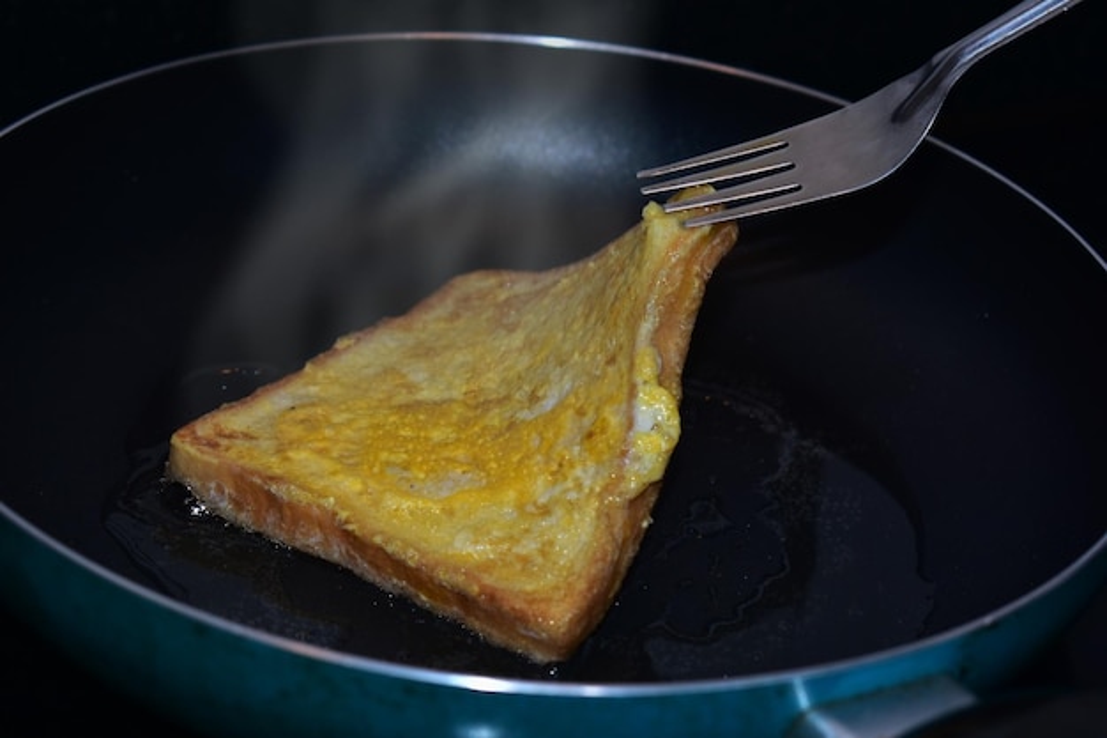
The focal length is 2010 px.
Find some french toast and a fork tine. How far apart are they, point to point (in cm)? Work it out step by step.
French toast: pixel (481, 438), depth ~ 47.2 cm
Fork tine: pixel (718, 156), depth ~ 50.4 cm
Offset in the image plane ~ 9.1 cm
Depth offset = 50.4 - 47.2 = 3.2 cm
Total distance = sqrt(offset in the image plane**2 + depth offset**2) = sqrt(9.1**2 + 3.2**2) = 9.6 cm
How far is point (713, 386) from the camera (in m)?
0.531
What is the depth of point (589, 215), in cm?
59.1
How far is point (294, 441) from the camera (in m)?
0.472
